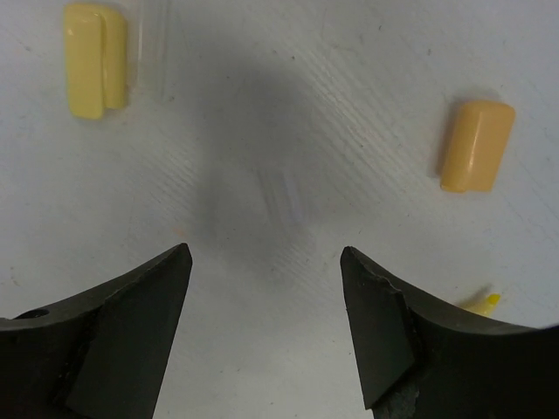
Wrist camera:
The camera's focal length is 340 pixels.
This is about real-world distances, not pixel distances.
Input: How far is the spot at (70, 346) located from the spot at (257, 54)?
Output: About 5.3 in
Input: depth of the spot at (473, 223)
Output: About 7.1 in
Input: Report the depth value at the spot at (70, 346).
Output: About 2.5 in
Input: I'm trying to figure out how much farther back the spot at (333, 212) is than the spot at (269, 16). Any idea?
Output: About 1.2 in
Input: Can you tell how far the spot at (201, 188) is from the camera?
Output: About 6.8 in
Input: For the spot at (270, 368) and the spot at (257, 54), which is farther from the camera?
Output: The spot at (270, 368)
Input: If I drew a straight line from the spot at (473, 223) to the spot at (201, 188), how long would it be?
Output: About 5.7 in
